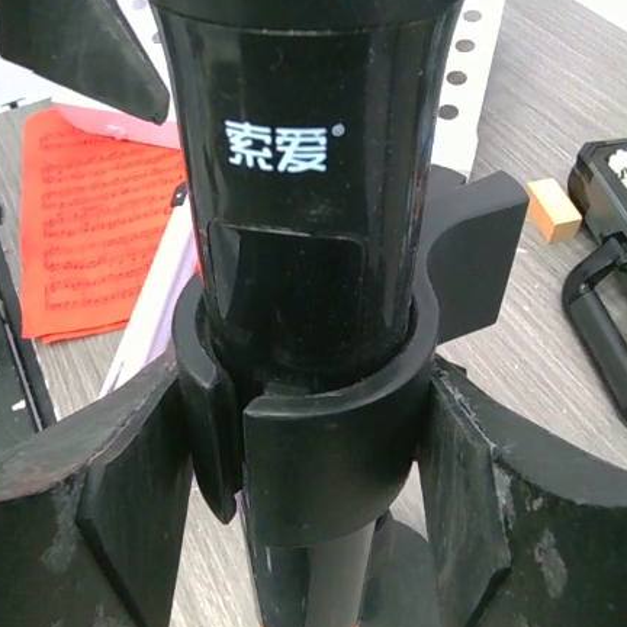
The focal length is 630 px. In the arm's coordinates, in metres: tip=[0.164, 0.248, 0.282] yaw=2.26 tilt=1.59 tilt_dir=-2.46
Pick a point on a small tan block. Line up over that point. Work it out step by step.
Small tan block: at (553, 214)
Where the gripper would land: (334, 624)
Error right in the picture ≈ 0.184 m
Error up in the picture ≈ 0.292 m
Picture right, in the arm's axes = (cos(yaw), sin(yaw)) = (cos(2.26), sin(2.26)) = (-0.636, 0.772)
Picture up, in the arm's axes = (-sin(yaw), cos(yaw)) = (-0.772, -0.636)
Move = error right × picture right + error up × picture up = 0.184 × (-0.636, 0.772) + 0.292 × (-0.772, -0.636) = (-0.342, -0.044) m
Goal = tip + move = (0.164, 0.248) + (-0.342, -0.044) = (-0.178, 0.204) m
Distance to move = √((-0.342)² + (-0.044)²) = 0.345 m
Already lined up (within 0.02 m)? 0.345 ≥ 0.02, so no
